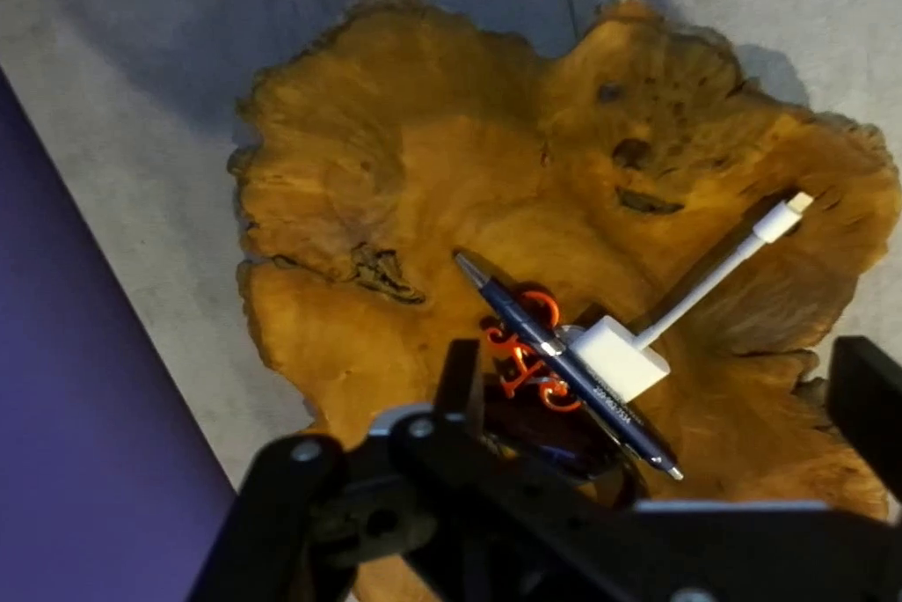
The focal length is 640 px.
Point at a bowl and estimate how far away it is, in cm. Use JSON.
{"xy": [484, 198], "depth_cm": 24.4}
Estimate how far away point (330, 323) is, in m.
0.244
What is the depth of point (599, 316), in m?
0.271
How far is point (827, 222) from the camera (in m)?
0.217
